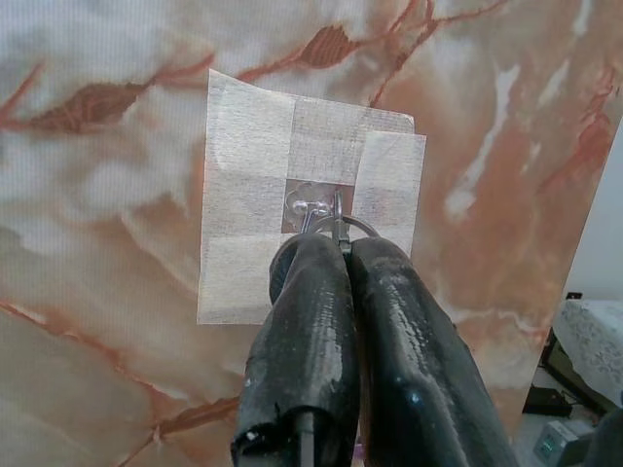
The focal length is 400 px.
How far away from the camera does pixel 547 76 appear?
7.83 inches

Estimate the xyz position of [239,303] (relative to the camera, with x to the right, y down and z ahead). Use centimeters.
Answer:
(-3.3, 3.4, 18.0)

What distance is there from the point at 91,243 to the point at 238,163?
6.7 centimetres

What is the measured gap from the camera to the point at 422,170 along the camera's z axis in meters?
0.189

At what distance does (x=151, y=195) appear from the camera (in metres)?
0.157

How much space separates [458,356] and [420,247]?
0.477 ft

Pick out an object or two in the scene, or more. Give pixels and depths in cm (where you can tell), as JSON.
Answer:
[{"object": "key ring", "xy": [345, 225]}, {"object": "hook", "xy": [309, 207], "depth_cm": 17.6}]

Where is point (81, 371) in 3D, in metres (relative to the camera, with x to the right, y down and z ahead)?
(-0.101, 0.063, 0.170)

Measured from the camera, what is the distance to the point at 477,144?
19.6cm

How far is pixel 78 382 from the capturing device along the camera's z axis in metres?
0.172

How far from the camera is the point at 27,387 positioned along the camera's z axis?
0.546ft

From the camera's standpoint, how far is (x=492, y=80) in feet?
0.622

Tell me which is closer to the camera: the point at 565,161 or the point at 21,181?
the point at 21,181

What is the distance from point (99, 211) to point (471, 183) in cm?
17.4

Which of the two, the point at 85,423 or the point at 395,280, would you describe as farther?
the point at 85,423

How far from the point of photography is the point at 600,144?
221 mm

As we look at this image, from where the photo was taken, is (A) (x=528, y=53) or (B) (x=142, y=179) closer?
(B) (x=142, y=179)

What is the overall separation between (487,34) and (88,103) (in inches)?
6.90
